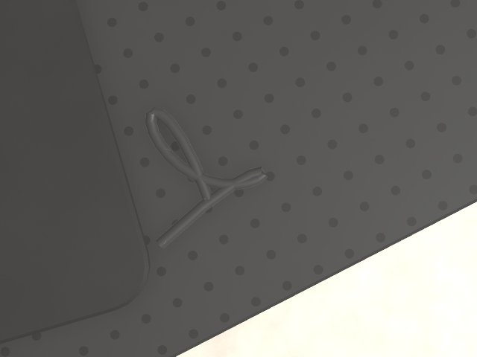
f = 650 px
* **sensor-to-point at (145, 285) distance:** 36.6 centimeters
* **estimated depth of the point at (127, 4):** 36.7 centimeters
* **the point at (193, 212) depth value:** 36.0 centimeters
